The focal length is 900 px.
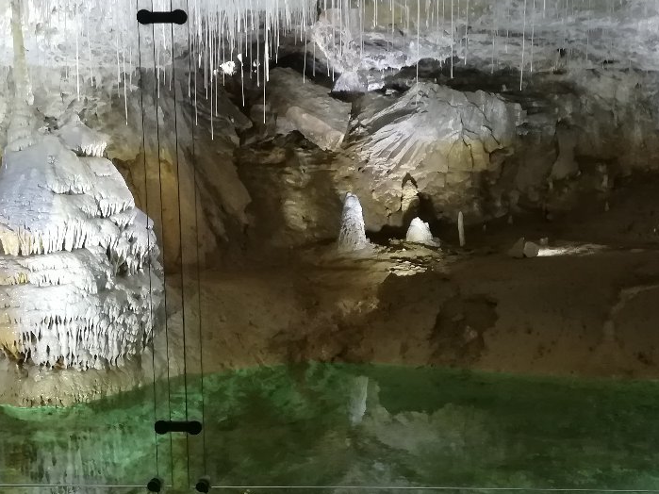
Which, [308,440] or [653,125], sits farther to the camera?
[653,125]

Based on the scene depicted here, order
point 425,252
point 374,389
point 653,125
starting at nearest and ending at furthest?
point 374,389 → point 425,252 → point 653,125

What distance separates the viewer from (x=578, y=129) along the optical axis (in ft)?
38.0

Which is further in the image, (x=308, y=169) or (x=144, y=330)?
(x=308, y=169)

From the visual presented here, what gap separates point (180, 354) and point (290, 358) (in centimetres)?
97

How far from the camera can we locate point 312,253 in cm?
1001

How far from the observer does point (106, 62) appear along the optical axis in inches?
343

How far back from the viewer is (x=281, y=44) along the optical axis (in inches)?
467

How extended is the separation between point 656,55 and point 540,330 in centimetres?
487

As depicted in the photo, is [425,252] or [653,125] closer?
[425,252]

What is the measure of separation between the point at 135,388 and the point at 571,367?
11.3 feet

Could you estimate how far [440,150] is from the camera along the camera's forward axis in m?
11.1

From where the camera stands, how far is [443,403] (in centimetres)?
675

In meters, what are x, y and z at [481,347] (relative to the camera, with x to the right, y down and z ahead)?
(1.29, 0.86, 7.56)

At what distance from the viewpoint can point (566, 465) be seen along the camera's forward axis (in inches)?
211

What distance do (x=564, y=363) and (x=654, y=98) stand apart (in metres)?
5.61

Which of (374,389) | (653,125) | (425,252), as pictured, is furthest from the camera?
(653,125)

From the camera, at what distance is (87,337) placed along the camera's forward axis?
682 cm

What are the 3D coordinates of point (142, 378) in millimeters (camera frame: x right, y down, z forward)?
(-1390, 991, 6999)

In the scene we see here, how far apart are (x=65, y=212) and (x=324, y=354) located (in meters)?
2.42

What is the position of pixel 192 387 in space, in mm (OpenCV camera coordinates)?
(-1036, 1084, 7093)

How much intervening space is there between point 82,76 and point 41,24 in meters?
0.94

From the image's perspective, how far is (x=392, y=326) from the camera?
7921 mm
